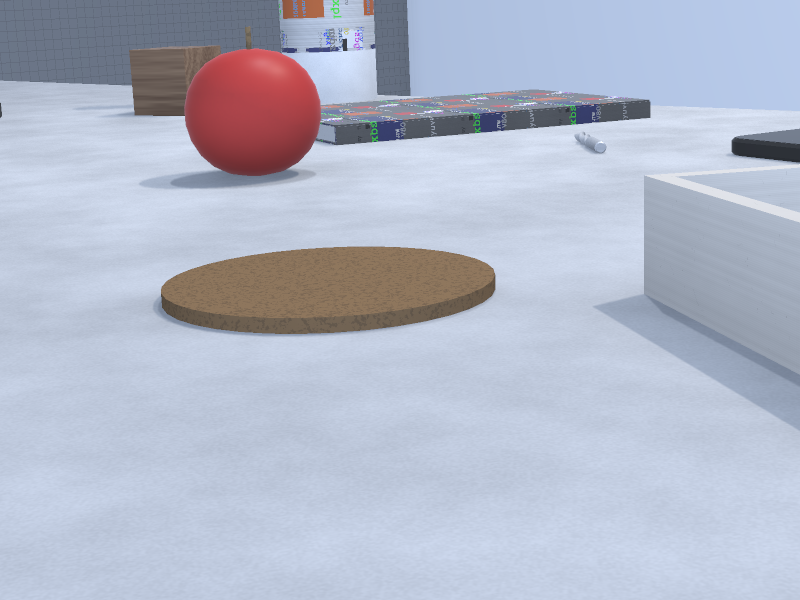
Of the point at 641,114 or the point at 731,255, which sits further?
the point at 641,114

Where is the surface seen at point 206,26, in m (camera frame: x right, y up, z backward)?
(-0.708, 1.001, -4.769)

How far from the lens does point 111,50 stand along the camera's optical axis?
449.4 centimetres

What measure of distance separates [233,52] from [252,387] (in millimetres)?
351

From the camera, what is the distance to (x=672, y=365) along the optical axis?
0.911ft

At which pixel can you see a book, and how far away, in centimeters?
[470, 114], 76.0 centimeters

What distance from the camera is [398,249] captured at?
15.63 inches

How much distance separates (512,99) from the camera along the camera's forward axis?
33.60 inches

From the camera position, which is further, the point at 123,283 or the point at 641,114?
the point at 641,114

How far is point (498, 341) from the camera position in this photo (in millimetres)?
303

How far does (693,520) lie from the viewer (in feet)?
0.645

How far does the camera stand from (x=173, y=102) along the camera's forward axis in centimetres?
96.9

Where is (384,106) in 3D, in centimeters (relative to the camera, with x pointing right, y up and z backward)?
(-1.0, 12.5, -83.9)

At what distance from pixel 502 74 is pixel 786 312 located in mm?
5034

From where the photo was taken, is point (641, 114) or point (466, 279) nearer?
point (466, 279)

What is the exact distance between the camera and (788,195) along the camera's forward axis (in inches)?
13.41

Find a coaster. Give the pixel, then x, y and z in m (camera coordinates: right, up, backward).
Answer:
[328, 290], at (-0.019, 0.003, -0.345)

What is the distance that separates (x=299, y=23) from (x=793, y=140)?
519 millimetres

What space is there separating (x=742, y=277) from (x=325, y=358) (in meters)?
0.095
